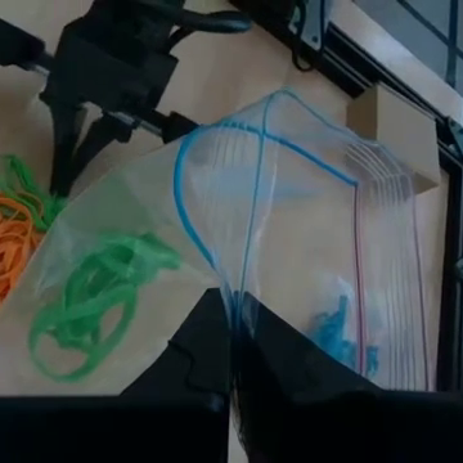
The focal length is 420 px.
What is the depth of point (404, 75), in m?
0.635
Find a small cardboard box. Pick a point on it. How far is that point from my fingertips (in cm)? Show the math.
Where the fingertips would meet: at (225, 303), depth ~ 10.9 cm
Small cardboard box: at (387, 120), depth ~ 50.0 cm
Forward = object depth - fingertip depth = 50.0 - 10.9 = 39.1 cm
Right of the fingertips ~ 23.4 cm
Down from the fingertips ~ -15.4 cm
Total distance = sqrt(forward**2 + right**2 + down**2) = sqrt(39.1**2 + 23.4**2 + (-15.4)**2) = 48.1 cm
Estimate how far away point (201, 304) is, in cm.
9.1
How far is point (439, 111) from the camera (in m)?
0.640
